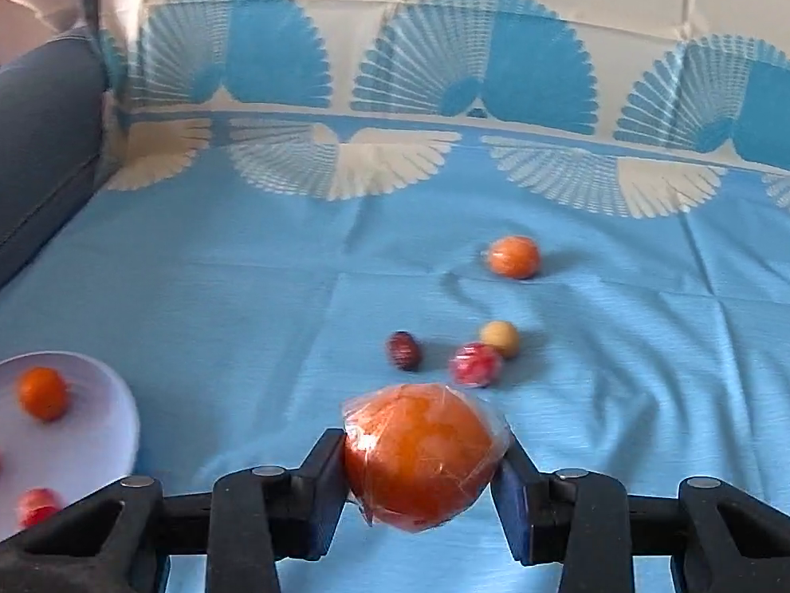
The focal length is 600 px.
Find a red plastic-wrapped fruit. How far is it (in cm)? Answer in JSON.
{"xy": [424, 449], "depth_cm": 12.4}
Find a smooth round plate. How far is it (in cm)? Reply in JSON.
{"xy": [78, 453], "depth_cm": 34.5}
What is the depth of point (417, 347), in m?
0.413
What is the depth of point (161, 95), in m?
0.664
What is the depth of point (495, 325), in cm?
41.9
